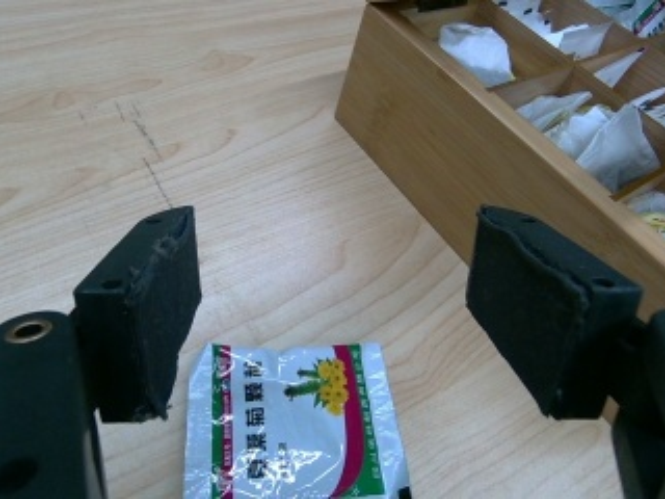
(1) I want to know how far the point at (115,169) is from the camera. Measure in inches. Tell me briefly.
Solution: Looks like 8.9 in.
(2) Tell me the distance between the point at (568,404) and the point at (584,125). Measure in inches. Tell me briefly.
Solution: 7.0 in
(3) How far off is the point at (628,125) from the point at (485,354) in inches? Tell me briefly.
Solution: That's roughly 4.9 in.
